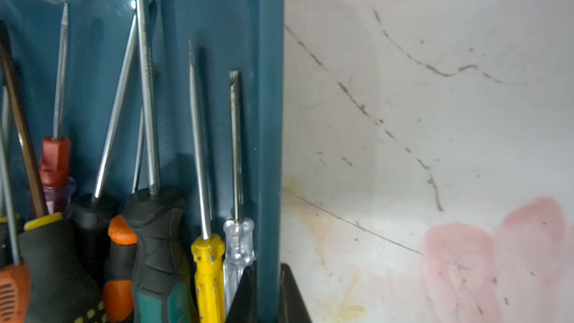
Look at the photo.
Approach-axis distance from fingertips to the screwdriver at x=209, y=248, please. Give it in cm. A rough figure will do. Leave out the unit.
2

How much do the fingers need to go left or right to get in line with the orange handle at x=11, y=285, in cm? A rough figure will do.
left by 11

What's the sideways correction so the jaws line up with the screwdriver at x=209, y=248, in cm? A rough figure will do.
left by 3

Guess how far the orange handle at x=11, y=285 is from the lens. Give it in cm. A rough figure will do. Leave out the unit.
11

